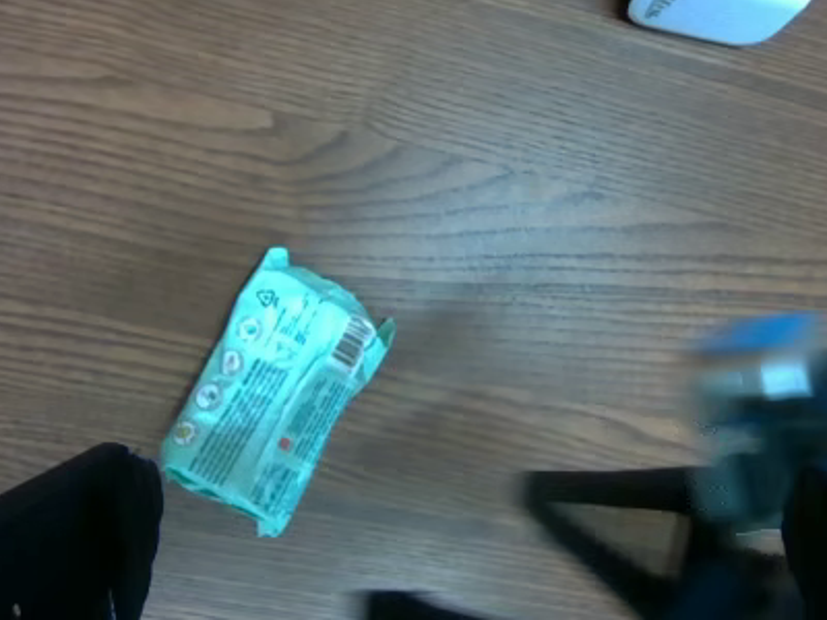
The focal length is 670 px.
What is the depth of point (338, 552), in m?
0.350
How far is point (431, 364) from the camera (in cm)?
36.3
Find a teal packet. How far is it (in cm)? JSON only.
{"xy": [300, 352], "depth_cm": 33.4}
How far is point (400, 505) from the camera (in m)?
0.356
